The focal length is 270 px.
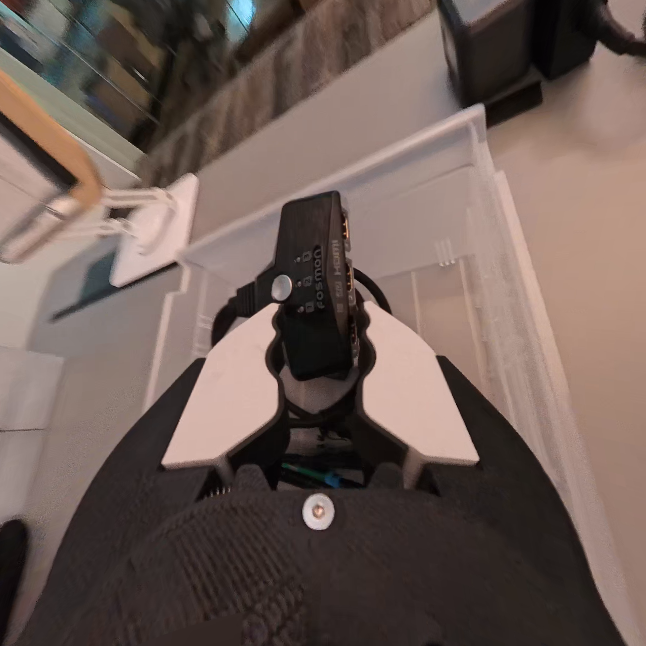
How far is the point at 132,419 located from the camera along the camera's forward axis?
1.191 ft

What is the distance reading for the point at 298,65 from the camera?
1792 millimetres

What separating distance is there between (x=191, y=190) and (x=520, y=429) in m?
0.523

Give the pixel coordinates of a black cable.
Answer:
[374, 290]

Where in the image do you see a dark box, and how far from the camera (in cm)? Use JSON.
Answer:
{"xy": [489, 52], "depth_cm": 19.2}

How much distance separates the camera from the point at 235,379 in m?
0.084

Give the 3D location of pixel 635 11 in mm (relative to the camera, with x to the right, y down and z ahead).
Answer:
(212, -212, 184)

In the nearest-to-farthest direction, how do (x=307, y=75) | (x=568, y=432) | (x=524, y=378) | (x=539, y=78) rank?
(x=568, y=432) < (x=524, y=378) < (x=539, y=78) < (x=307, y=75)

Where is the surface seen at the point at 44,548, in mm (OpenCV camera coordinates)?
(-399, 323, 388)

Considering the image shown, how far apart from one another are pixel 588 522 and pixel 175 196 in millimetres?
584

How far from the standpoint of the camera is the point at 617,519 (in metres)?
0.130

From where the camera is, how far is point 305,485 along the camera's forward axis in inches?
7.34

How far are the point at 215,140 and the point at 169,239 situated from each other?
88.38 inches

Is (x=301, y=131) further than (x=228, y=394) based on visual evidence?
Yes

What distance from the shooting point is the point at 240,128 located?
1993 mm

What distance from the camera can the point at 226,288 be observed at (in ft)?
0.789

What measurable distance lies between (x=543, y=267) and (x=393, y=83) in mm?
252

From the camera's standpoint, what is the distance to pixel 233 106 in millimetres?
2153

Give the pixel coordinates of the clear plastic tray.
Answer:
[350, 172]

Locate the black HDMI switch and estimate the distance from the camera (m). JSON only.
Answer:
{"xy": [314, 279], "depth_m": 0.132}

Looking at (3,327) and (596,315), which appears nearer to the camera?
(596,315)
